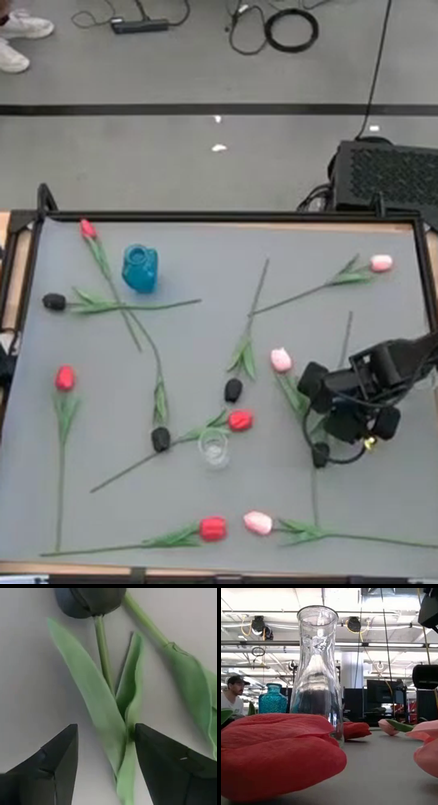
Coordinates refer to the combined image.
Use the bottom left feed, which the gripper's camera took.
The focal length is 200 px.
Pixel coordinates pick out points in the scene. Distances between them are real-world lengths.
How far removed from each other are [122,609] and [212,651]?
61mm

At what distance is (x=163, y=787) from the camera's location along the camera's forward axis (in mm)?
78

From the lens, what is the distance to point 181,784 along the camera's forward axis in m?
0.067

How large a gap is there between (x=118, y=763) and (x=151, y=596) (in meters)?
0.094

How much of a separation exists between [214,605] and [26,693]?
0.120m

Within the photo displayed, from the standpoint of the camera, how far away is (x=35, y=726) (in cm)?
10.8

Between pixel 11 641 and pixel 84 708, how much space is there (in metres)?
0.054

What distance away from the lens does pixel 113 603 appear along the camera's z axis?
0.307 feet

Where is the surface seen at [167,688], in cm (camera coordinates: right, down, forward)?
(3.5, -0.5, 12.2)

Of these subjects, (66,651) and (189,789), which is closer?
(189,789)

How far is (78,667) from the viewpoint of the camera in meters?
0.097

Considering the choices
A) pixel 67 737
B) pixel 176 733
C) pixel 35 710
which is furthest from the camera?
pixel 176 733

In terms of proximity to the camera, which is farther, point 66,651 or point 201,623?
point 201,623

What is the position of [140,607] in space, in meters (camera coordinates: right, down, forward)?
(0.017, -0.049, 0.109)

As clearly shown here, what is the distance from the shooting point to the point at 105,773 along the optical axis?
0.403 feet

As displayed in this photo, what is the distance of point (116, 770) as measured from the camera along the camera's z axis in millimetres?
112

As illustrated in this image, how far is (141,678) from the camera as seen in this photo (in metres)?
0.114
